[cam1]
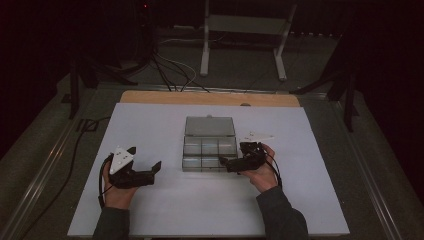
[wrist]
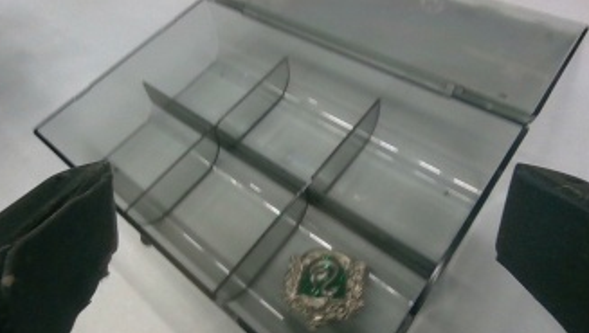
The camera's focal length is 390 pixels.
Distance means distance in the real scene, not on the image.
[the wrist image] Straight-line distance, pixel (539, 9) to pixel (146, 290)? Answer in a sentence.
Between pixel (539, 9) and pixel (146, 290), the distance is 11.0 in.

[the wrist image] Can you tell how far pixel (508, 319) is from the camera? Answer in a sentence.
Looking through the camera, pixel (508, 319) is about 6.2 in away.

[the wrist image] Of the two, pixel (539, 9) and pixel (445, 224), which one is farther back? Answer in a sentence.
Measured from the camera, the farther of pixel (539, 9) and pixel (445, 224) is pixel (539, 9).

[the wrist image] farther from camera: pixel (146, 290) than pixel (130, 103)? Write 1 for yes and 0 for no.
0

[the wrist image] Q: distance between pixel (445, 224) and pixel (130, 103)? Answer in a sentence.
The straight-line distance between pixel (445, 224) and pixel (130, 103) is 7.1 in.

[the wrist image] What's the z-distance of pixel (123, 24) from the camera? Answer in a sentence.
The camera is separated from pixel (123, 24) by 11.6 in.

